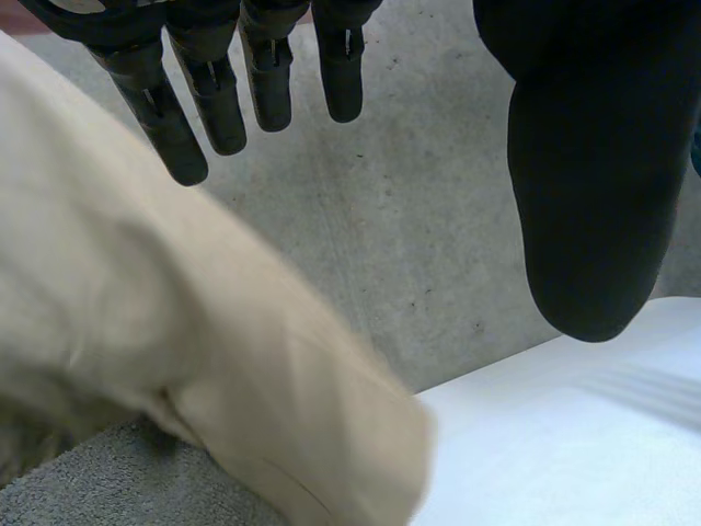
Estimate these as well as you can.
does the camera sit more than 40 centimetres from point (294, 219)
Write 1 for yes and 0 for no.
1

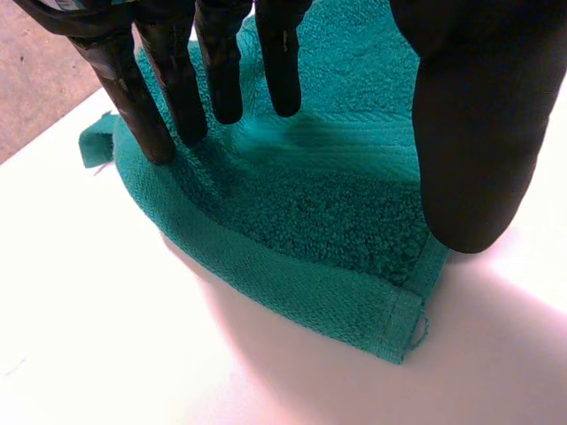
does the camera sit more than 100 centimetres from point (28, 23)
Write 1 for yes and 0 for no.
0

